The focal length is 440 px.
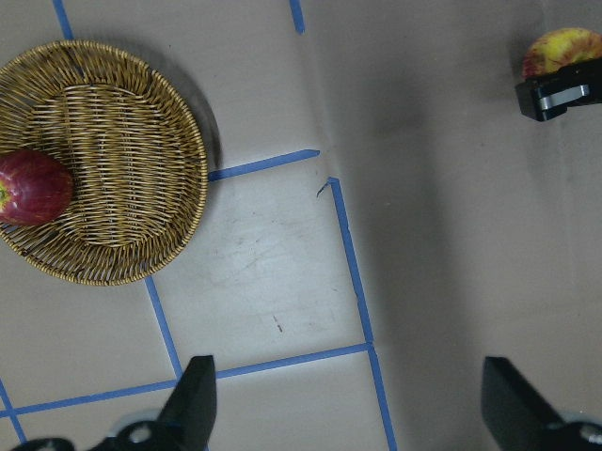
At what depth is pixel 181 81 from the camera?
0.45 metres

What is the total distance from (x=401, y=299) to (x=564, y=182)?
21.4cm

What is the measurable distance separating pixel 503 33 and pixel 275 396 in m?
0.47

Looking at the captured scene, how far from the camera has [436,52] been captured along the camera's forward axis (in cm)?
43.7

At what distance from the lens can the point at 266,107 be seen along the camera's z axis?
0.46 meters

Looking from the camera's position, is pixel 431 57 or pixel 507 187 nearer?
pixel 431 57

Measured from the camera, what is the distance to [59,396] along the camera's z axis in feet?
1.82

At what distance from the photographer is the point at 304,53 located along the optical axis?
1.450 ft

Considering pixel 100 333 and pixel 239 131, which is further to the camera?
pixel 100 333

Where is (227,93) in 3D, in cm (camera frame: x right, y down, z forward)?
(-8.5, -13.6, 45.5)

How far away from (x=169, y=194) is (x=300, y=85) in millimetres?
182

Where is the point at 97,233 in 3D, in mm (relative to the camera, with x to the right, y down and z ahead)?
(-236, 9, 490)

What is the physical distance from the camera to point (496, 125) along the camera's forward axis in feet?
1.49

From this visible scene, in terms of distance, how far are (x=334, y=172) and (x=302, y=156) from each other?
0.125ft

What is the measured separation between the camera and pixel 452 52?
1.431 feet

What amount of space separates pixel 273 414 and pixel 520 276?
33.8 cm

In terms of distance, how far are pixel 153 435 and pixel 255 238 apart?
1.298 feet

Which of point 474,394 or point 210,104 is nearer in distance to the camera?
point 210,104

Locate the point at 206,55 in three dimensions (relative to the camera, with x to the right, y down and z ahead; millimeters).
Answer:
(-104, -172, 446)

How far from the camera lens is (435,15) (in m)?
0.43

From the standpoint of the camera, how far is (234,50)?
44.4cm
